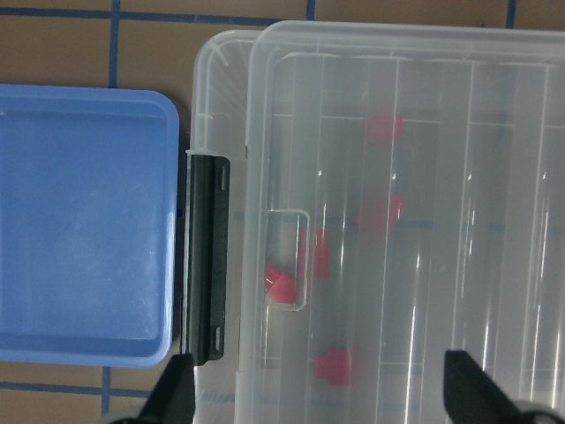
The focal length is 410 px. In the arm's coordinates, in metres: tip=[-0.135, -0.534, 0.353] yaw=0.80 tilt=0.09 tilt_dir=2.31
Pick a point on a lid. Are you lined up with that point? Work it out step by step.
Lid: pixel (89, 155)
Where the gripper would land: (297, 260)
Error right in the picture ≈ -0.253 m
Error up in the picture ≈ 0.127 m
Picture right, in the arm's axes = (cos(yaw), sin(yaw)) = (cos(0.80), sin(0.80)) = (0.697, 0.717)
Picture up, in the arm's axes = (-sin(yaw), cos(yaw)) = (-0.717, 0.697)
Move = error right * picture right + error up * picture up = -0.253 * (0.697, 0.717) + 0.127 * (-0.717, 0.697) = (-0.267, -0.093) m
Target = tip + move = (-0.135, -0.534) + (-0.267, -0.093) = (-0.402, -0.627) m
Distance to move = sqrt((-0.267)^2 + (-0.093)^2) = 0.283 m
Lined up (within 0.02 m)? 0.283 >= 0.02, so no
